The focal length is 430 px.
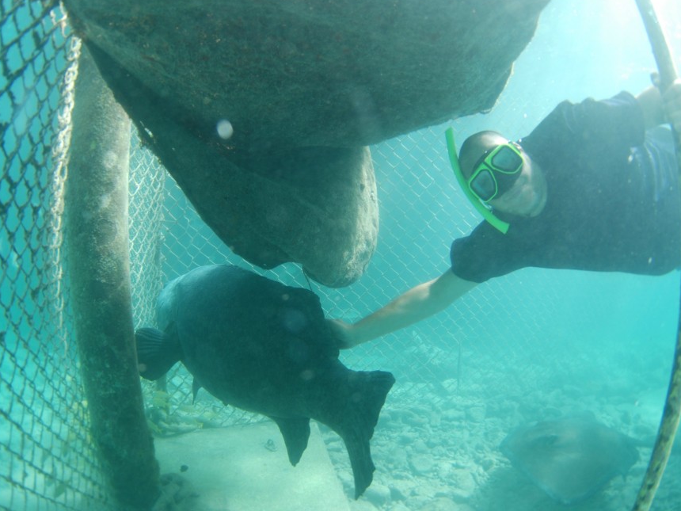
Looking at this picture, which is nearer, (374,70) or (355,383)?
(374,70)

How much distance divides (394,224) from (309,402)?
1355 cm

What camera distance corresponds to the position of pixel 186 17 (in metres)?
1.33

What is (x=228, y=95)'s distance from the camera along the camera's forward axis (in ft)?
5.30

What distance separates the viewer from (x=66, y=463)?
97.2 inches

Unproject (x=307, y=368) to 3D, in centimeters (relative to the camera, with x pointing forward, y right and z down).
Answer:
(243, -19, 64)

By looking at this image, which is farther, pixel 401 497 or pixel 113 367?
pixel 401 497

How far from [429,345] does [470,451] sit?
6.01m

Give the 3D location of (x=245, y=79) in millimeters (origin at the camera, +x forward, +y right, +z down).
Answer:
(1566, -347, -646)

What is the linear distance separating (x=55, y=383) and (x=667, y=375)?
68.4 ft

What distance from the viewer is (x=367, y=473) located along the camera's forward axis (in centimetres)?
213

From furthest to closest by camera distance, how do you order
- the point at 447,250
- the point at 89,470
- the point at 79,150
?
1. the point at 447,250
2. the point at 89,470
3. the point at 79,150

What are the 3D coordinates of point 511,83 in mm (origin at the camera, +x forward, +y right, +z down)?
(19559, 7712, -7771)

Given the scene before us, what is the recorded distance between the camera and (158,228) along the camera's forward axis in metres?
5.00

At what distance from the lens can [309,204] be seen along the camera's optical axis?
7.16 feet

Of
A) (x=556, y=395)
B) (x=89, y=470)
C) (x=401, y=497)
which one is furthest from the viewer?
(x=556, y=395)

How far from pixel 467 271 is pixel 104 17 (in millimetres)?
2654

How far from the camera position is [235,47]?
145 centimetres

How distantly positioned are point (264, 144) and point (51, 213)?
1513 mm

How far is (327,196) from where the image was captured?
2.32 meters

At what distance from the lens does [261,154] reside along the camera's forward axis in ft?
6.53

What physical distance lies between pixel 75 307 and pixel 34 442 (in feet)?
2.28

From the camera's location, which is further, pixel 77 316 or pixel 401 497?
pixel 401 497
